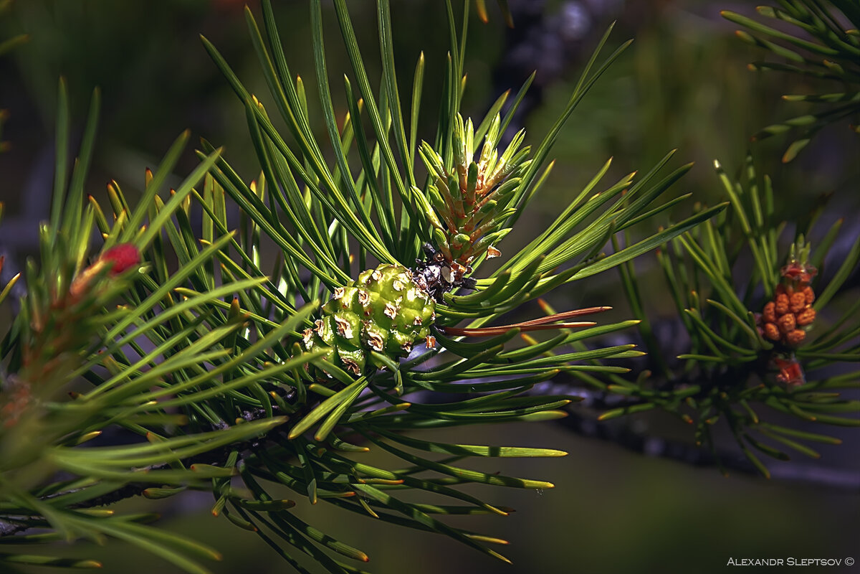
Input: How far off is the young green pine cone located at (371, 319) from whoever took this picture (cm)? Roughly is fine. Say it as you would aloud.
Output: fifteen centimetres
